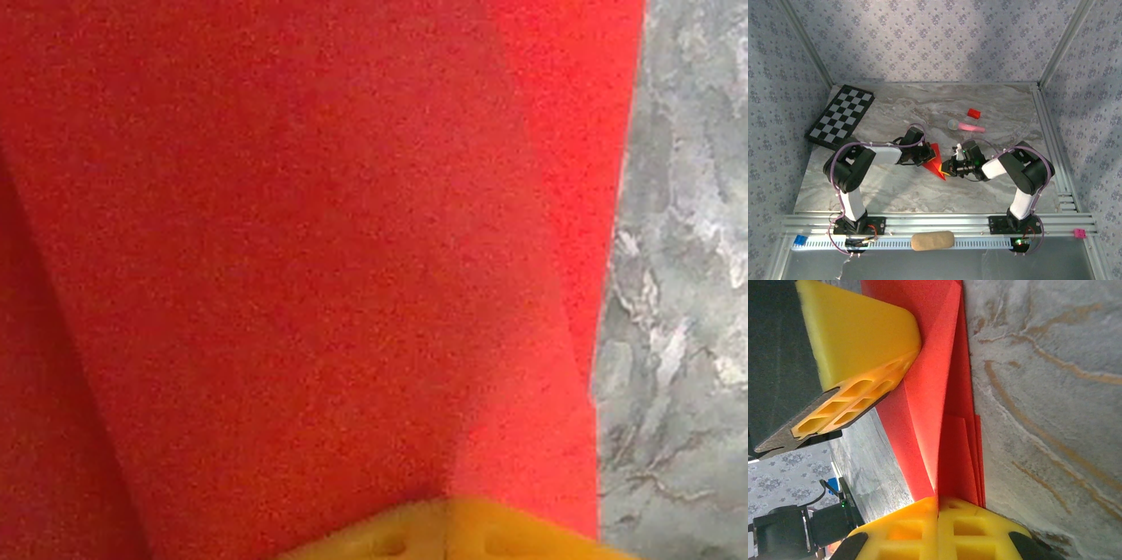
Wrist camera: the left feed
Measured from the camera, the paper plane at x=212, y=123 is fifty-eight millimetres away.
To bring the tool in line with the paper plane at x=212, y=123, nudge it left.
